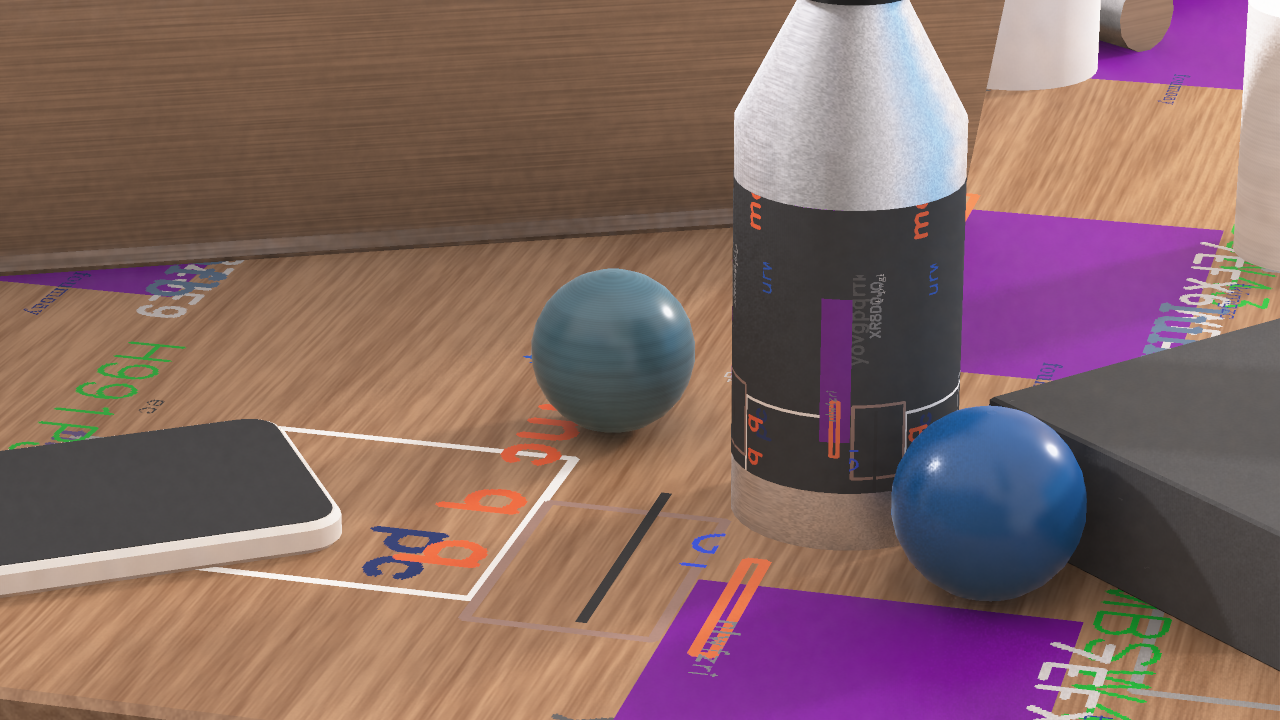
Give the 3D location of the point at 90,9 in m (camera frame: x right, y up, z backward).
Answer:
(-0.151, 0.096, -0.980)

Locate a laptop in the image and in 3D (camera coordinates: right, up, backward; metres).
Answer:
(383, 122), at (-0.074, 0.069, -1.031)

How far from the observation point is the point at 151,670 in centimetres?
80.3

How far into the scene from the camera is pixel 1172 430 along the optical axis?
847 millimetres

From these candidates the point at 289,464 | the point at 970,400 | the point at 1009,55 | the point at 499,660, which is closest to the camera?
the point at 499,660

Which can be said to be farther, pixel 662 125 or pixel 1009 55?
pixel 1009 55

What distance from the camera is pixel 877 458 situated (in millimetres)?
856

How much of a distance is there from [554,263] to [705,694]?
288mm

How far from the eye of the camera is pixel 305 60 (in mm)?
1008

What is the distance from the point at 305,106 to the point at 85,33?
0.07 m

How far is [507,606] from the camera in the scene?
834mm

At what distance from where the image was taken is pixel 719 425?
939 millimetres

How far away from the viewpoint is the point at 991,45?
1052 mm

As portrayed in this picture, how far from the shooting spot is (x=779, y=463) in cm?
86.1

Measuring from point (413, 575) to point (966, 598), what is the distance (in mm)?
132

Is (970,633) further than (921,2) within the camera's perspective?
No

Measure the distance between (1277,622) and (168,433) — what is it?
29.0 cm

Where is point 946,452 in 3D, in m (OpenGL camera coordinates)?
(0.070, -0.021, -0.817)
